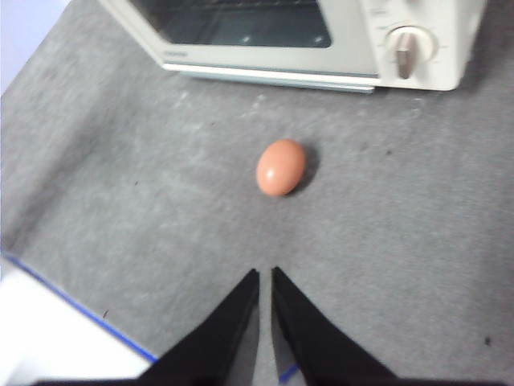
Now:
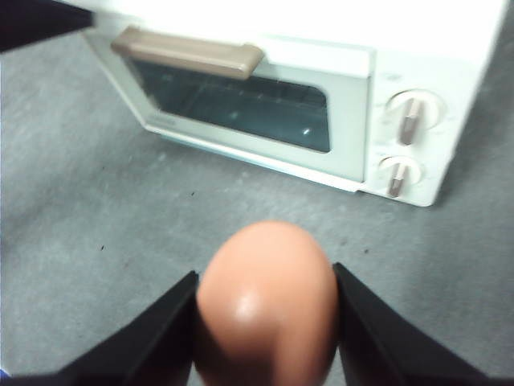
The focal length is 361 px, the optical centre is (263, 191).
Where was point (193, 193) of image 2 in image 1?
[213, 123]
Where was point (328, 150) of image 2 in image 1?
[330, 43]
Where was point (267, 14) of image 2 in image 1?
out of view
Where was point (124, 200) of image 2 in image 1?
[153, 139]
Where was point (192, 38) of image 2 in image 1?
out of view
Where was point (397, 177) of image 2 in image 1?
[401, 48]
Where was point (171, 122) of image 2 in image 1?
[184, 54]
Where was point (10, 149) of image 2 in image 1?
[59, 111]
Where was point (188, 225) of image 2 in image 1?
[209, 153]
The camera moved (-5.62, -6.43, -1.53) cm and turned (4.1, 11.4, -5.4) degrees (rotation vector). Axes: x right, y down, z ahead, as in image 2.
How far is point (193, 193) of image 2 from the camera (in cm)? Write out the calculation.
Match in image 1: (213, 123)
Lens distortion: small
Corrected for the turn = (213, 123) rotated by (-4.1, -11.4, 5.4) degrees = (144, 139)
Shift in y = 139 - 193 = -54 px
Pixels from centre = 139 - 191 = -52 px
Depth = (focal length × move down - pixels from centre × move ahead) / shift = (361 × (-6.43) - (-52) × (-1.53)) / (-54) = (-2321.23 - 79.56) / (-54) = -2400.79 / (-54) = 44.5 cm
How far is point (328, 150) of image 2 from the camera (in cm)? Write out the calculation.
Match in image 1: (330, 43)
Lens distortion: small
Corrected for the turn = (330, 43) rotated by (-4.1, -11.4, 5.4) degrees = (269, 78)
Shift in y = 78 - 150 = -72 px
Pixels from centre = 78 - 191 = -113 px
Depth = (focal length × move down - pixels from centre × move ahead) / shift = (361 × (-6.43) - (-113) × (-1.53)) / (-72) = (-2321.23 - 172.89) / (-72) = -2494.12 / (-72) = 34.6 cm
